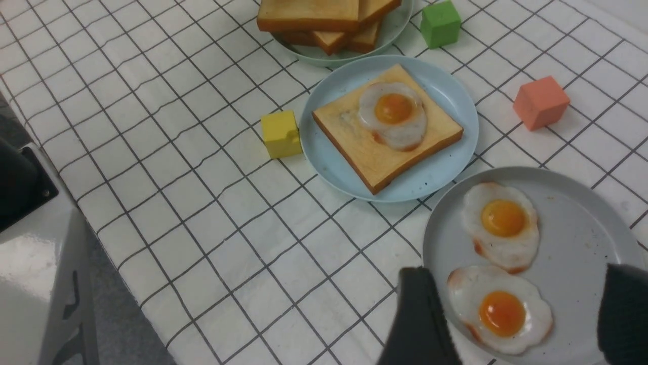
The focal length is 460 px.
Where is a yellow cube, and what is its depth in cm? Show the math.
Position in the image: (280, 134)
Endpoints: (275, 112), (285, 157)
Span in the image = √((285 − 275)² + (157 − 112)²) = 46 px
Physical span ≈ 4.8 cm
Depth = focal length × physical span ÷ span in the image = 460 × 4.8 ÷ 46 = 48.0 cm
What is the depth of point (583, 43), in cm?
53.0
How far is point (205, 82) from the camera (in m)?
0.56
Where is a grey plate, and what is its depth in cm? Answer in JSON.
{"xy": [582, 227], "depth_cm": 43.0}
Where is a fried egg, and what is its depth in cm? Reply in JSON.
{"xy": [392, 114], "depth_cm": 47.9}
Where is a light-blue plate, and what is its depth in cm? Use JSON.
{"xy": [440, 173], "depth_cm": 47.0}
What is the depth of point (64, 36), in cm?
61.9
